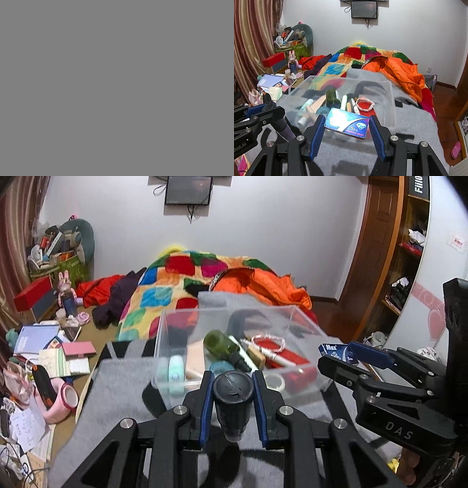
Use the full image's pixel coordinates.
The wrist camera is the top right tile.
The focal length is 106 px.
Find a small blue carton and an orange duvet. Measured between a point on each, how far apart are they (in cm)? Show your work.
Small blue carton: at (346, 123), depth ≈ 11.3 cm
Orange duvet: at (404, 73), depth ≈ 46.9 cm
Offset across the image ≈ 32.0 cm
Depth offset = 46.9 - 11.3 = 35.6 cm
Distance = √(offset across the image² + depth offset²) = √(32.0² + 35.6²) = 47.9 cm
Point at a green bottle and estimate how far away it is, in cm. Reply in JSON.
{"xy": [332, 96], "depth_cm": 28.7}
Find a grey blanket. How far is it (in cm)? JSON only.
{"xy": [413, 115], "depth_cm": 25.7}
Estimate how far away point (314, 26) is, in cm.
161.0
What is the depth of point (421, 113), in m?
0.269
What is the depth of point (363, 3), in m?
1.144
